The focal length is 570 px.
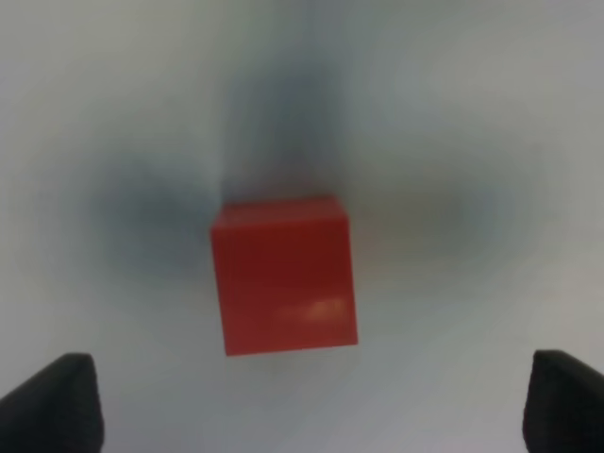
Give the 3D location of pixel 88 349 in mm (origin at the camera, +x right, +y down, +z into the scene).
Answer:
(-78, 43, 205)

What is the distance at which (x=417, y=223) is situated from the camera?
0.657 feet

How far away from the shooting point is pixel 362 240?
20.1 centimetres

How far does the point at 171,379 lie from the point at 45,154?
0.089 m

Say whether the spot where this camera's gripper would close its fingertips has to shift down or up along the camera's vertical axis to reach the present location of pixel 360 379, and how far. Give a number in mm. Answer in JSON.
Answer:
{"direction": "down", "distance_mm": 25}

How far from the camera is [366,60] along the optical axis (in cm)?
19.0

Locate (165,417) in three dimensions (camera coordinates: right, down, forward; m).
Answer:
(-0.052, 0.069, 0.211)

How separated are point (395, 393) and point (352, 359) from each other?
21 millimetres

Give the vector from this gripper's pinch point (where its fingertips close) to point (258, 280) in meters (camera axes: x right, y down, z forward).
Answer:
(-0.017, -0.016, 0.039)

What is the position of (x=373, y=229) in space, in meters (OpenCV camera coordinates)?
(0.023, 0.000, 0.200)

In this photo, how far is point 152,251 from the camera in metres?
0.200

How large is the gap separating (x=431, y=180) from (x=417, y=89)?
0.102 ft

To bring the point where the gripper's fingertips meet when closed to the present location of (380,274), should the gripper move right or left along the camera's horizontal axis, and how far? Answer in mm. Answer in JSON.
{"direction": "right", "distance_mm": 23}

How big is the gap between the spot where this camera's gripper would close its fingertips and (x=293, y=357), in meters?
0.086

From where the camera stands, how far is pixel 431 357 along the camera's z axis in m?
0.210

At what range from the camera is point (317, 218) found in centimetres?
16.1

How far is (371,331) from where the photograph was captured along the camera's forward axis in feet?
0.680

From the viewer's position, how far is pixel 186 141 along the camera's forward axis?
193mm

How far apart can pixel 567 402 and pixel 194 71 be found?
0.476ft

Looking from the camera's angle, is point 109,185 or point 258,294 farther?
point 109,185

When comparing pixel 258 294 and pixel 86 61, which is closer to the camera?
pixel 258 294

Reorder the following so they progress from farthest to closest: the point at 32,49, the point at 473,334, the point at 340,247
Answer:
1. the point at 473,334
2. the point at 32,49
3. the point at 340,247

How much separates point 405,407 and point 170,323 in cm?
9.1

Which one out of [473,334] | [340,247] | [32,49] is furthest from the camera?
[473,334]

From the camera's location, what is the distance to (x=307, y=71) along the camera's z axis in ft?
0.623

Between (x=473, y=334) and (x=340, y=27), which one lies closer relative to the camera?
(x=340, y=27)
